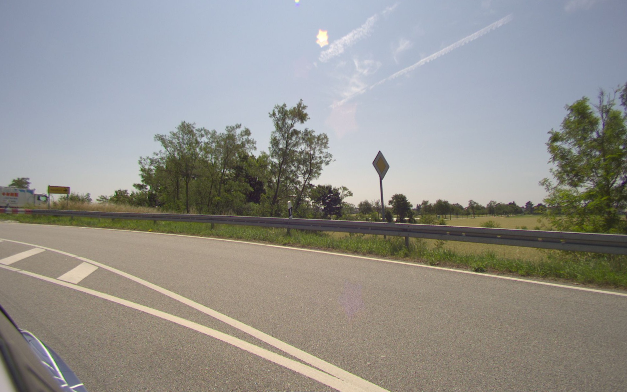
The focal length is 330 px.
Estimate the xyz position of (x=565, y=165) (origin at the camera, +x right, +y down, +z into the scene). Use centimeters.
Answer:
(1089, -123, 1385)

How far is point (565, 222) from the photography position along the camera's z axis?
37.5 ft

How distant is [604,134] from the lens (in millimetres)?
12363

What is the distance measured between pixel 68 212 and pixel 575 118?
25.4 m

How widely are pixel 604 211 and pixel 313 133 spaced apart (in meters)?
14.0

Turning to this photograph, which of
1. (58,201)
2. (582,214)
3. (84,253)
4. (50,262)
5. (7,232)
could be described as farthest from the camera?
(58,201)

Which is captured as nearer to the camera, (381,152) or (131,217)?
(381,152)

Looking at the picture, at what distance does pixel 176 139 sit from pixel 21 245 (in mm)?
14110

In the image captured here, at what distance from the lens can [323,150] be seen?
680 inches

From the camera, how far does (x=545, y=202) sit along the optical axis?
12423mm

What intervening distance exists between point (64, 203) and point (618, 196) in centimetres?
3460

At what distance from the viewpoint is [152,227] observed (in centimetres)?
1430

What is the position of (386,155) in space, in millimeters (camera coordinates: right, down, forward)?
(2119, -1033, 8828)

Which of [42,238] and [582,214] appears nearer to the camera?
[582,214]

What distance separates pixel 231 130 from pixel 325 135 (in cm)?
646

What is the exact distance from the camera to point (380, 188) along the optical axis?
8.86 meters

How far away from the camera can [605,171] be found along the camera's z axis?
489 inches

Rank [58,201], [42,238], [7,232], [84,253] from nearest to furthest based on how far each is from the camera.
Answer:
[84,253]
[42,238]
[7,232]
[58,201]

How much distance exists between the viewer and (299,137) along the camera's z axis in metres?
19.6

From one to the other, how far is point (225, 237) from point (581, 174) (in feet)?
44.5

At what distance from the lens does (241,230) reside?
12302mm

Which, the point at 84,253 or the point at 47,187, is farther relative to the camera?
the point at 47,187

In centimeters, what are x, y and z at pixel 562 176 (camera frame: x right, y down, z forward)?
(958, -68, 1232)
